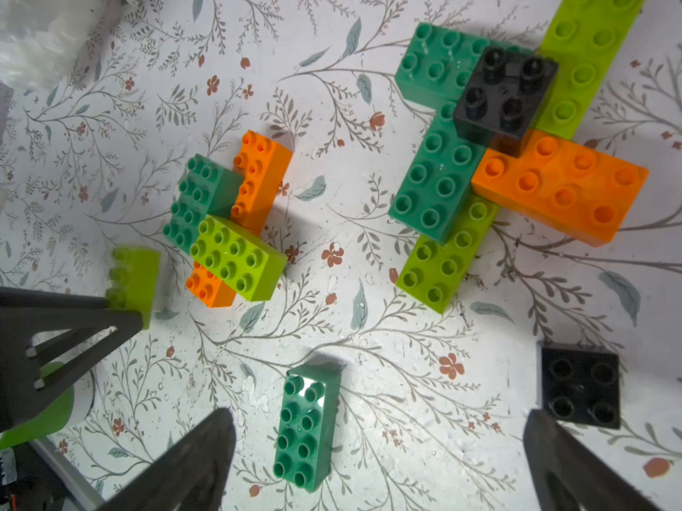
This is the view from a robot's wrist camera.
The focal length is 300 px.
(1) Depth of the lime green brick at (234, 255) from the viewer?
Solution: 7.6 in
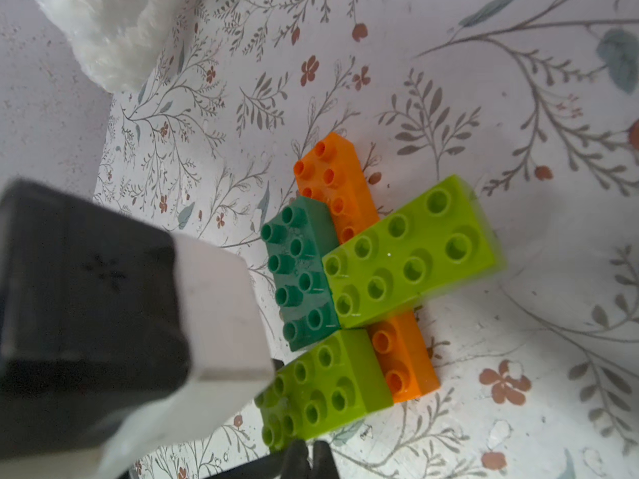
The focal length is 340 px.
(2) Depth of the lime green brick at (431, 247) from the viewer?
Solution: 4.8 in
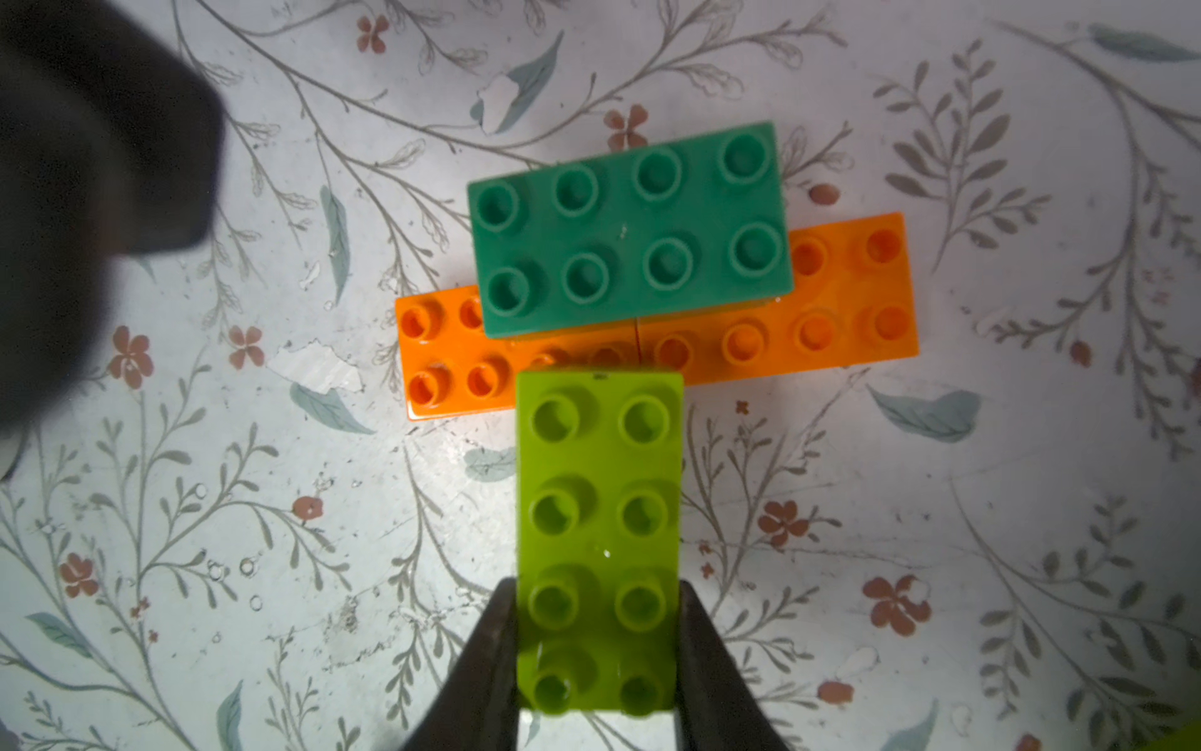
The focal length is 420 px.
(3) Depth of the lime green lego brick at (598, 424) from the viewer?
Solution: 3.2 in
